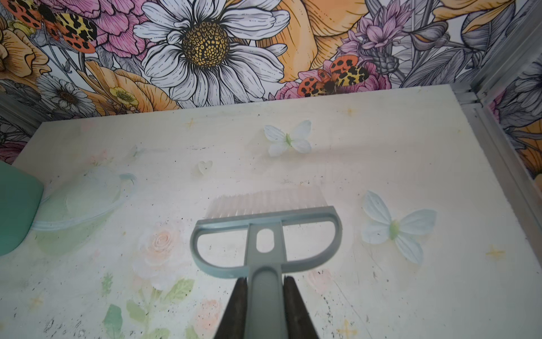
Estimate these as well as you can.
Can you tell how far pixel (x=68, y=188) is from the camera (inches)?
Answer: I'd estimate 18 inches.
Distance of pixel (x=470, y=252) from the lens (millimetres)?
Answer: I'd estimate 267 millimetres.
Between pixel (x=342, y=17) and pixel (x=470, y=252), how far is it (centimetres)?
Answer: Best guess: 40 centimetres.
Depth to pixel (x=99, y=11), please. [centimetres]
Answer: Somewhere near 34 centimetres.
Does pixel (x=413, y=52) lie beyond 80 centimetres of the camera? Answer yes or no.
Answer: no
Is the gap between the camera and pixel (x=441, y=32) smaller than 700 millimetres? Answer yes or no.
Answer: yes
